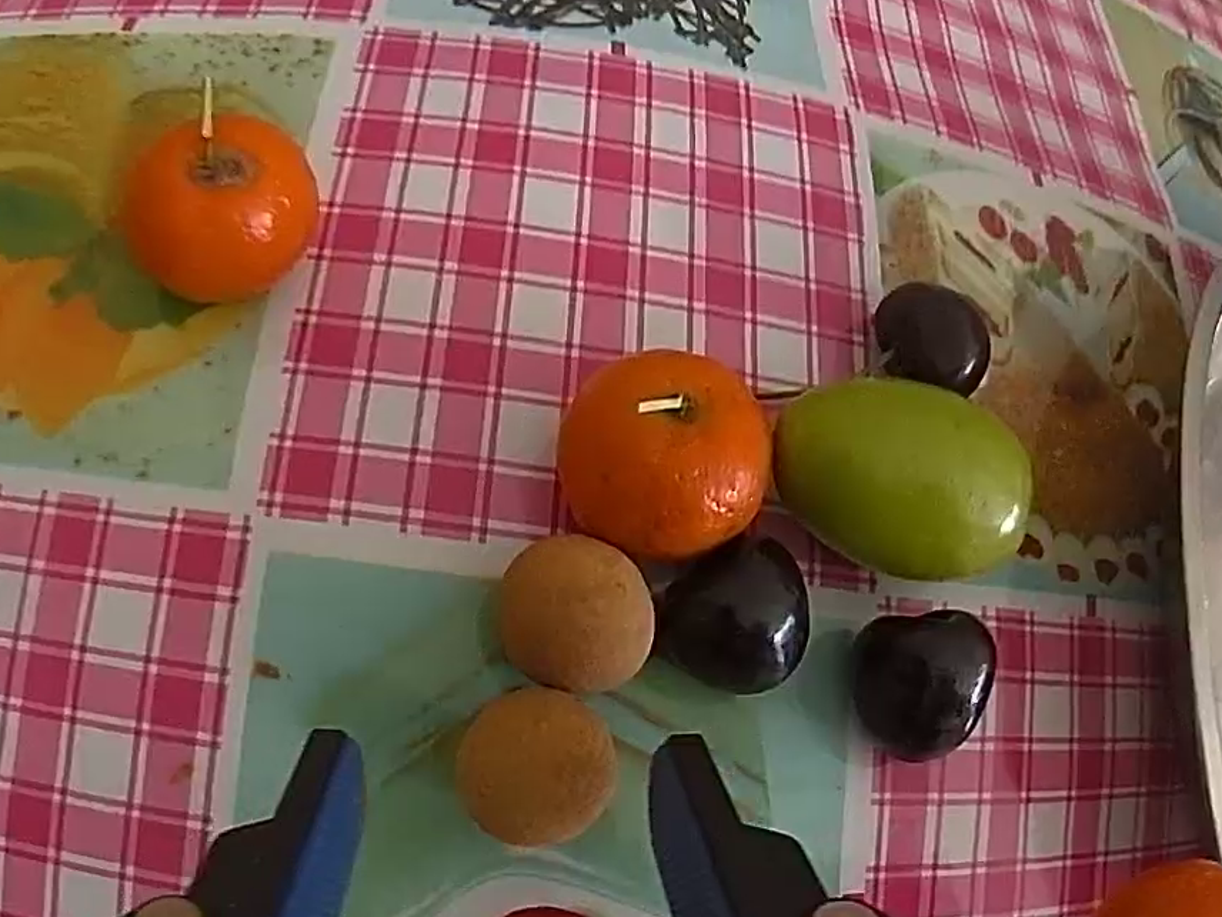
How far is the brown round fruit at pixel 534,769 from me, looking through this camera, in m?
0.128 m
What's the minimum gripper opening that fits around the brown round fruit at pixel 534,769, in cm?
2.5 cm
